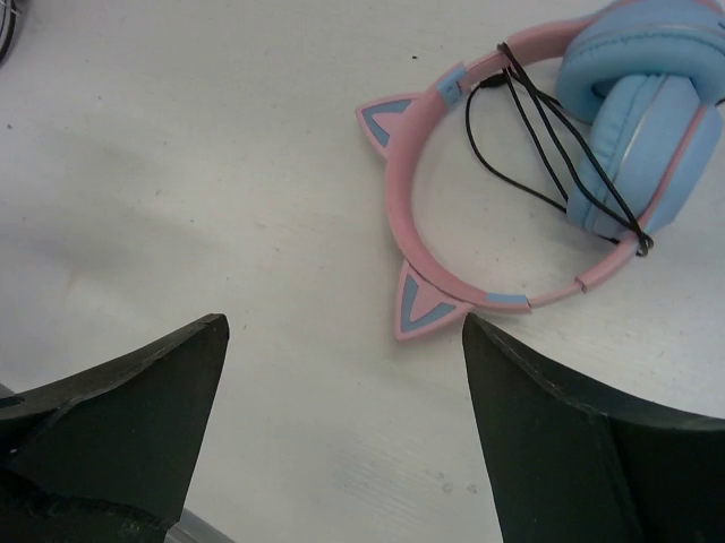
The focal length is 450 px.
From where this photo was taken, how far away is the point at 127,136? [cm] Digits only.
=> 38.8
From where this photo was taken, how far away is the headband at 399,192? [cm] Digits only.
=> 29.5
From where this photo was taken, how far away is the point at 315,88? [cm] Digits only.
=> 35.1
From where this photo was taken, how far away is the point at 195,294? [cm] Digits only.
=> 34.4
